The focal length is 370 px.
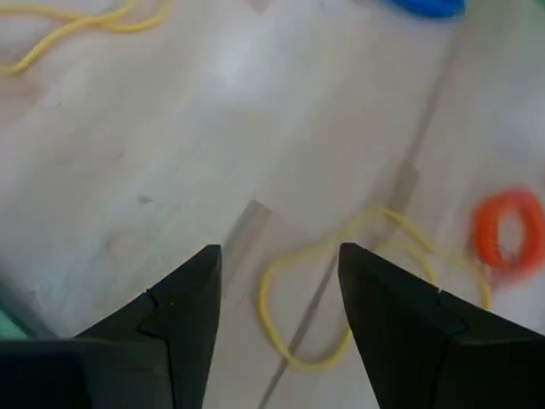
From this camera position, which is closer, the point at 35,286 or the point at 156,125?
the point at 35,286

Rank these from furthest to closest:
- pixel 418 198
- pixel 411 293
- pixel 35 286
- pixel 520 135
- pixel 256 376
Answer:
pixel 520 135 > pixel 418 198 > pixel 256 376 > pixel 35 286 > pixel 411 293

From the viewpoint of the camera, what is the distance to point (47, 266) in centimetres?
12.2

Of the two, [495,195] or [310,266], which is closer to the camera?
[310,266]

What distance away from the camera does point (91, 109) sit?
0.458 ft

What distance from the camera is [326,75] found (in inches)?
7.27

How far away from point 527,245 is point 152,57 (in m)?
0.21

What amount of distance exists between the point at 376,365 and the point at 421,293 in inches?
0.88

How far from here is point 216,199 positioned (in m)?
0.15

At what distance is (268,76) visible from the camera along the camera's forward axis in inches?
6.79

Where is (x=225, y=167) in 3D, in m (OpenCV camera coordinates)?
(-0.020, -0.015, 0.154)

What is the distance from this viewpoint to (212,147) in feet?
0.51

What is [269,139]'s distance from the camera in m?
0.17

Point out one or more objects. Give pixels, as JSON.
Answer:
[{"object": "tan rubber band", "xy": [267, 298]}]

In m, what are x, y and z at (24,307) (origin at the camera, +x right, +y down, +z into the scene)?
(-0.082, 0.034, 0.117)

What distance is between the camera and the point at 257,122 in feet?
0.54

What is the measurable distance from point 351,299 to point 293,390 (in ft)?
0.22

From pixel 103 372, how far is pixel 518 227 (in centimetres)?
22.5
